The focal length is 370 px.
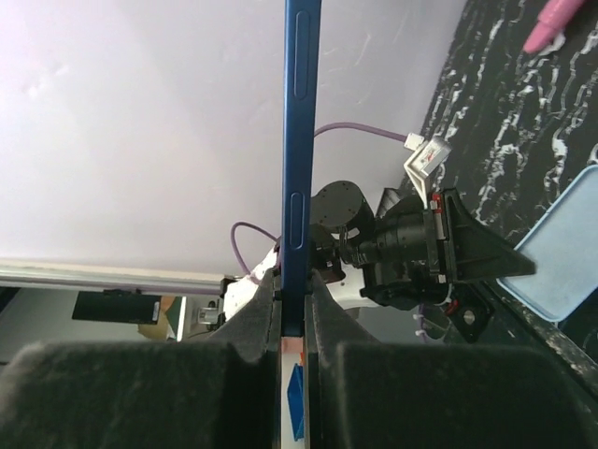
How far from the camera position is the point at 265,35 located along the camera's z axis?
0.651m

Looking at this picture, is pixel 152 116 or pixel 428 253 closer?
pixel 428 253

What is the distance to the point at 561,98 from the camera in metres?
0.429

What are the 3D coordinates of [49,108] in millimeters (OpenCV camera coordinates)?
(-452, -215, 653)

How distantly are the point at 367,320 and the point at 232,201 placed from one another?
1.379ft

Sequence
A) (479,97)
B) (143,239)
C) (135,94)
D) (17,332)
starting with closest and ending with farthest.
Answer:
(479,97) < (135,94) < (143,239) < (17,332)

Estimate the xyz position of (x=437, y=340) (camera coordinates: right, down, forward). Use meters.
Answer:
(0.229, 0.185, 0.604)

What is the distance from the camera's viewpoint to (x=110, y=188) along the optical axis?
740 mm

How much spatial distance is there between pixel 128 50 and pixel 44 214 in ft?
1.242

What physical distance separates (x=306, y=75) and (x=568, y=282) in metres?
0.406

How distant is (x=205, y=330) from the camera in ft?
3.436

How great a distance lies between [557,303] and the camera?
37.9 cm

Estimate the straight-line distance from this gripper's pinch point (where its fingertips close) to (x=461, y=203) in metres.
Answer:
0.295

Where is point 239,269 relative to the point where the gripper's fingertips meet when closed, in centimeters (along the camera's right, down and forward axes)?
(-14.2, 8.0, 73.3)

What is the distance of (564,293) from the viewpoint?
0.374 meters

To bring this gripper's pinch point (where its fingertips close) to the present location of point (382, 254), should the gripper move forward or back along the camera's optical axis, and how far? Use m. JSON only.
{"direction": "forward", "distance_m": 0.278}

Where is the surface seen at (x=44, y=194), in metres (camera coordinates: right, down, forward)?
(-0.511, -0.068, 0.725)

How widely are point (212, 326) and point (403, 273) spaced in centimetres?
68.8

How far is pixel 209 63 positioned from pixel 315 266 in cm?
44.6

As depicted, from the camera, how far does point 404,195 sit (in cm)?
77.7

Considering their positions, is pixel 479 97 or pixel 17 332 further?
pixel 17 332

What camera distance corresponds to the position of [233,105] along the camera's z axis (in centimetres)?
69.9

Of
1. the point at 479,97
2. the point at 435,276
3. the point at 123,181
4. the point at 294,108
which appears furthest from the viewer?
the point at 123,181

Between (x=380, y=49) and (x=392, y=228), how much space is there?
440 mm

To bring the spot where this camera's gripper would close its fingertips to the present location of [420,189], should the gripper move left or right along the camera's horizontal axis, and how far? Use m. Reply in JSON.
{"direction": "right", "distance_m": 0.132}

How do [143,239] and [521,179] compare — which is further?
[143,239]

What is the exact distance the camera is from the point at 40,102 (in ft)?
2.120
